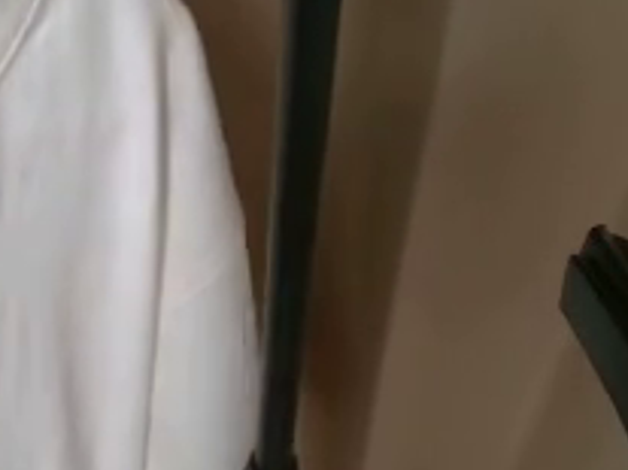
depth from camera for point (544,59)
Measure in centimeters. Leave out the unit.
61.2
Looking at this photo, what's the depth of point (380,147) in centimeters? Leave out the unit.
70.0
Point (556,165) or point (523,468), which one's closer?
point (556,165)
